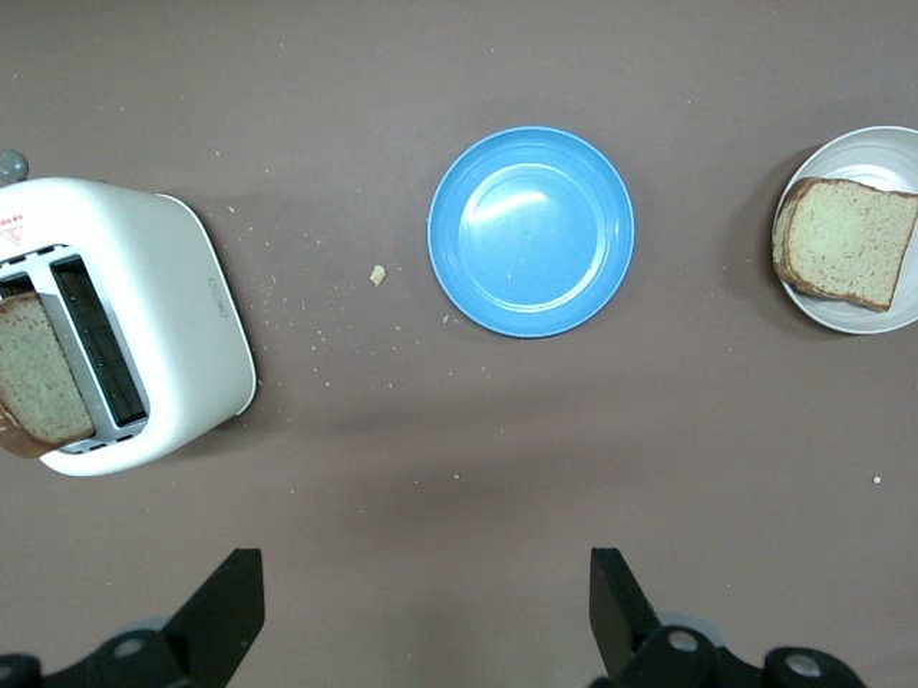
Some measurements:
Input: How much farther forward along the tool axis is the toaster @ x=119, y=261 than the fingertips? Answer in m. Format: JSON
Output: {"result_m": 0.246}
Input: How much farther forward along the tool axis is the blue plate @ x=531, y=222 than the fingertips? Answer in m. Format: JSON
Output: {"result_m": 0.393}
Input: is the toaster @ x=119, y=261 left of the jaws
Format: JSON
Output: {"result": true}
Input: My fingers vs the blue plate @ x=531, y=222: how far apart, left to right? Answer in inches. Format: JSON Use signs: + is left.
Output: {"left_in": -3.0}
